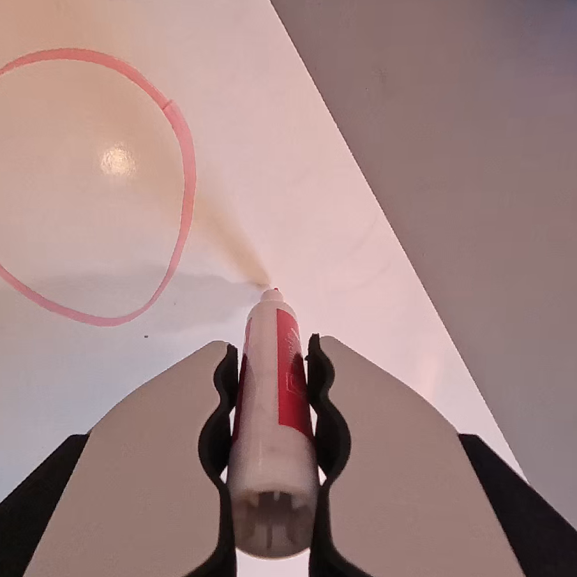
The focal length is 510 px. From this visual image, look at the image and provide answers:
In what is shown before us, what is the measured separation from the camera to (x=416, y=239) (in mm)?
220

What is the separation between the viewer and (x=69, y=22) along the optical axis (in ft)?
0.622

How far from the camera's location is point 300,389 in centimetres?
11.7

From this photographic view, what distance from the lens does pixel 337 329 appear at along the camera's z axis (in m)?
0.208

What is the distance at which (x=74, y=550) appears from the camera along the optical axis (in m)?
0.066

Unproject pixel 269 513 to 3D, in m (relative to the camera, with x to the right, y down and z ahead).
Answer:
(-0.003, 0.039, 0.082)

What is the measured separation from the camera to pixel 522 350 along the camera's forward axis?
9.11 inches

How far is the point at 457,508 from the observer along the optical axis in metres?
0.075

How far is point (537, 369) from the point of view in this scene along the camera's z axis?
0.233m

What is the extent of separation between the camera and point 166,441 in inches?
3.47
